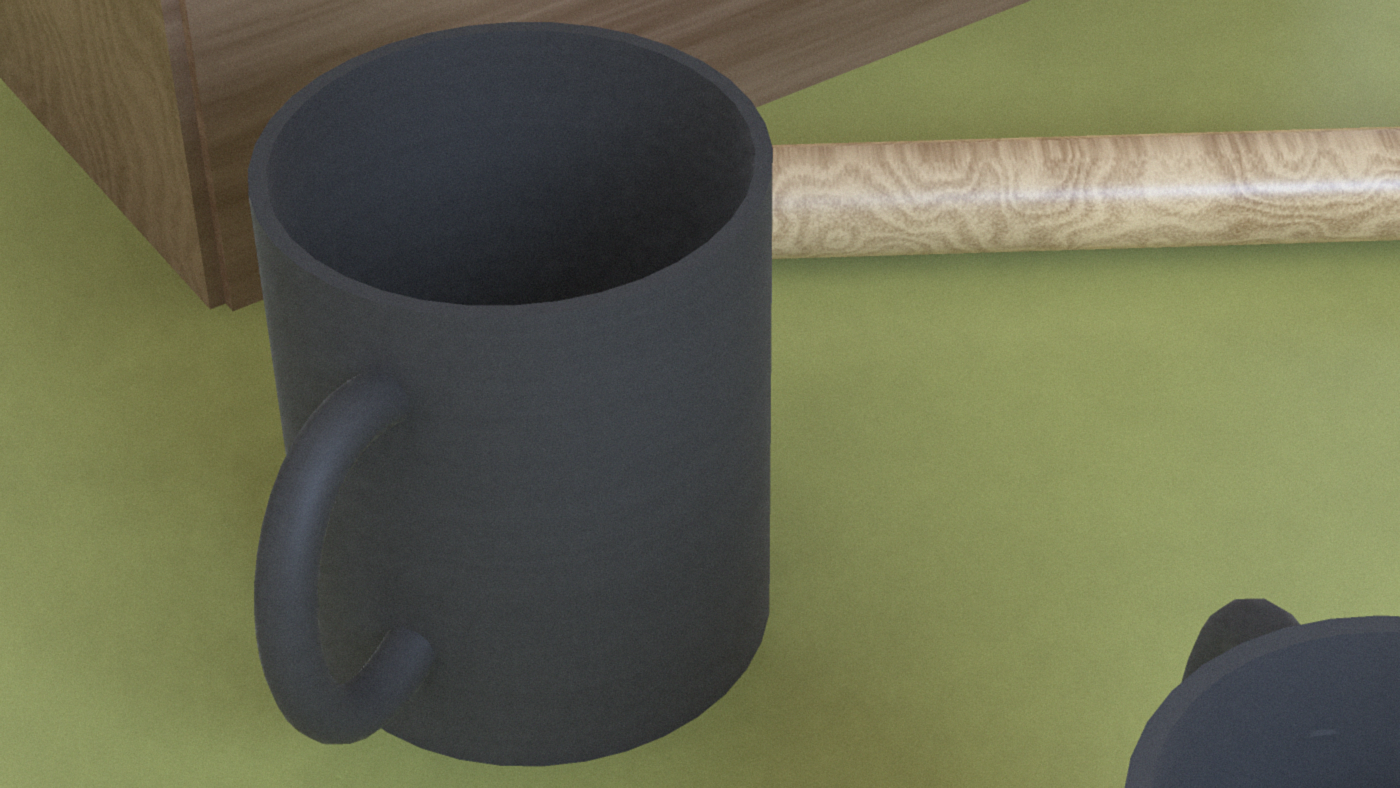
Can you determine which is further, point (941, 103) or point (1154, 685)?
point (941, 103)

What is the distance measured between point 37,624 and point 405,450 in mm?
111

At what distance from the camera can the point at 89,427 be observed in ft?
1.795

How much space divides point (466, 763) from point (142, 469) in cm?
10.8

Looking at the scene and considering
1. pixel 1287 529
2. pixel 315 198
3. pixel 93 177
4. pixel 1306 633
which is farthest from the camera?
pixel 93 177

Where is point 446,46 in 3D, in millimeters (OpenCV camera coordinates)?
(-45, -62, 474)

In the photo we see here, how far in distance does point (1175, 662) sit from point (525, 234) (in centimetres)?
14.5

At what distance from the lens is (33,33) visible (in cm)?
61.3

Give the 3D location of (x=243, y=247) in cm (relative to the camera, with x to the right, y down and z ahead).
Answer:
(-9.8, -3.1, 57.0)

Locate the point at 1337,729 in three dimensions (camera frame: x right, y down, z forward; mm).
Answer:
(84, 44, 350)

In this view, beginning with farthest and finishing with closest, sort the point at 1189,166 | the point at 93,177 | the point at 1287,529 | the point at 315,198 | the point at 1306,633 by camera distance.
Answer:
1. the point at 93,177
2. the point at 1189,166
3. the point at 1287,529
4. the point at 315,198
5. the point at 1306,633

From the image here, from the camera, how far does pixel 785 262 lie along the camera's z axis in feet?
1.932

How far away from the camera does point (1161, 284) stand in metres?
0.581

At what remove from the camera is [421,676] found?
45.6cm

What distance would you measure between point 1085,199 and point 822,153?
58 millimetres

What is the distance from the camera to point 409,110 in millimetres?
478

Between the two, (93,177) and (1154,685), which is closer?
(1154,685)

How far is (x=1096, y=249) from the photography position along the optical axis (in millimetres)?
591

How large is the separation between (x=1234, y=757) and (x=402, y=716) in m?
0.177

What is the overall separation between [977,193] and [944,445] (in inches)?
2.51

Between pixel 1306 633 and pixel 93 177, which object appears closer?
pixel 1306 633

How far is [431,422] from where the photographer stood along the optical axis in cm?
42.4

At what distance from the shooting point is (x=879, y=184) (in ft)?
1.878
